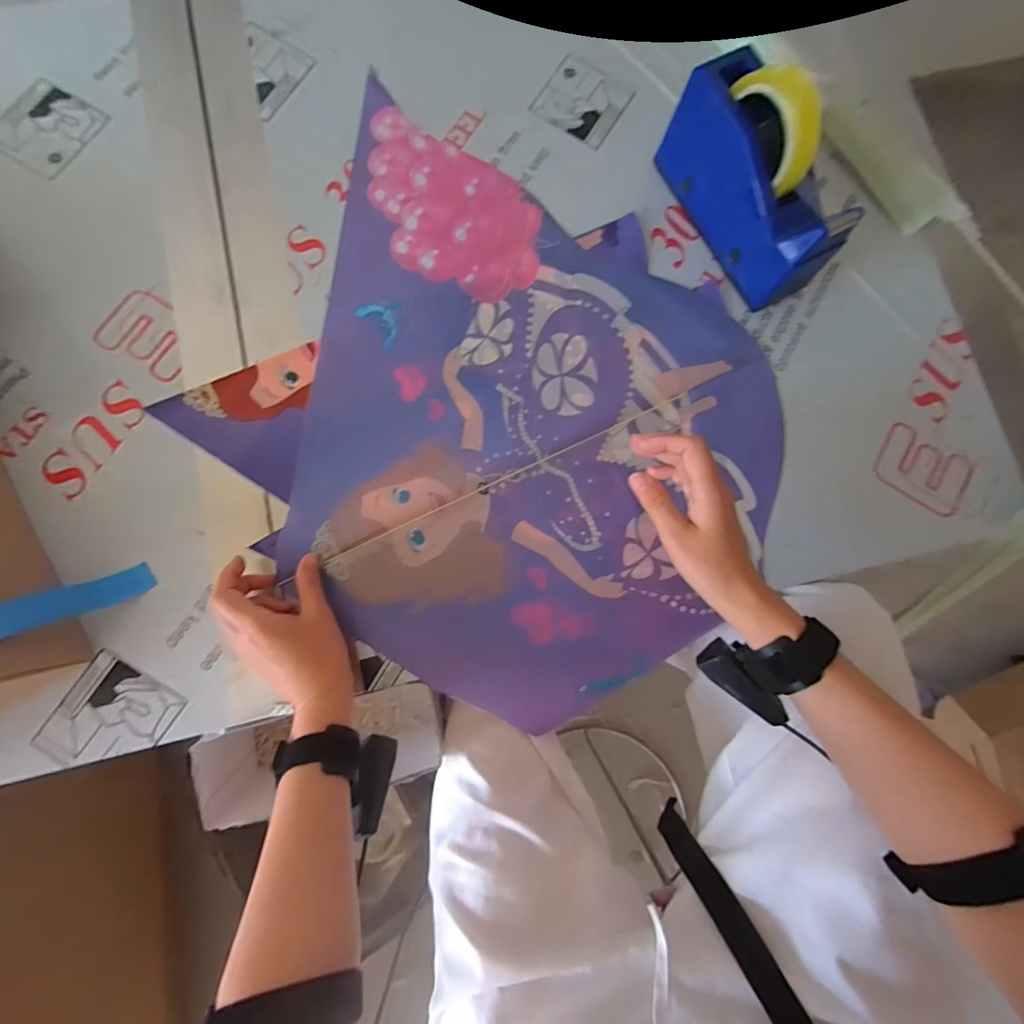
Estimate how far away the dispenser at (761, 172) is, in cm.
42.9
